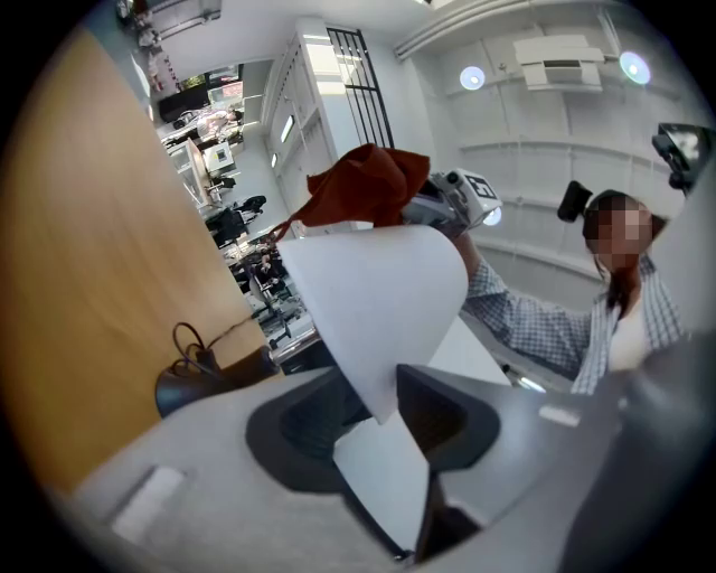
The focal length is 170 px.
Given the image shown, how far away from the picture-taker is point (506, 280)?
3890 millimetres

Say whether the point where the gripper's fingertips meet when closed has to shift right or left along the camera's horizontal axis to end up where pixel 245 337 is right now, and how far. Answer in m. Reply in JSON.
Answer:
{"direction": "left", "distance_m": 0.352}

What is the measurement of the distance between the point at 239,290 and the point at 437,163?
460.5 cm

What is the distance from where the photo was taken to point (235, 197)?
4360mm

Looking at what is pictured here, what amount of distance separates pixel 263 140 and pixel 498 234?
7.77 m

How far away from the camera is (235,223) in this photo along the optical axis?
6.917 feet

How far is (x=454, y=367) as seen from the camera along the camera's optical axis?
226.5cm

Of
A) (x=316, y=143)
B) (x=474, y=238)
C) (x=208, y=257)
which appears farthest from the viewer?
(x=474, y=238)

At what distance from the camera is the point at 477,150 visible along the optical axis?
3060mm

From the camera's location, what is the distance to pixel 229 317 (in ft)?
1.26

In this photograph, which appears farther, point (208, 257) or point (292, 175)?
point (292, 175)

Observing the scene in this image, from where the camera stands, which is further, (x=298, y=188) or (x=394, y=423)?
(x=298, y=188)

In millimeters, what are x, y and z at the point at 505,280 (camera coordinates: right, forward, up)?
(3966, 3923, 141)

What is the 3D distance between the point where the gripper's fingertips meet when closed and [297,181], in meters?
4.99

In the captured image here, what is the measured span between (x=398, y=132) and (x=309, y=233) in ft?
11.45

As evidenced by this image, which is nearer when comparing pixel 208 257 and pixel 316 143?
pixel 208 257

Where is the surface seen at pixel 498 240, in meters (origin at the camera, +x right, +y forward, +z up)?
(3.631, 3.763, 1.225)

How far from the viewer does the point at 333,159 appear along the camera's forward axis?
2.23 metres

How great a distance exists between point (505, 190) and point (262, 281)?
558.7 centimetres

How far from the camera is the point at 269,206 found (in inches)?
199.47

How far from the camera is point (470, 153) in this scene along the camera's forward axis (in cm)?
323.2

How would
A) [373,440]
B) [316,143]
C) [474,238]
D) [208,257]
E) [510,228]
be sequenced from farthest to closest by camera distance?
[474,238] > [510,228] > [316,143] > [373,440] > [208,257]

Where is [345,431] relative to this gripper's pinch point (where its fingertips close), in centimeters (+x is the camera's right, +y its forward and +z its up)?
(-22.0, 144.9, -161.3)

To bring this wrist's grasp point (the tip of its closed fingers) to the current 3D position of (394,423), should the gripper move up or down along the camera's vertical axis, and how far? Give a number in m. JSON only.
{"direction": "down", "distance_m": 1.790}

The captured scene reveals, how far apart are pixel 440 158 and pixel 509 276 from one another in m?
3.60

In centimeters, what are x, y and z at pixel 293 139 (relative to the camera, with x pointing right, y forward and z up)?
(-150.0, 278.3, 313.3)

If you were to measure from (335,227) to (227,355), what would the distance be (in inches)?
133.08
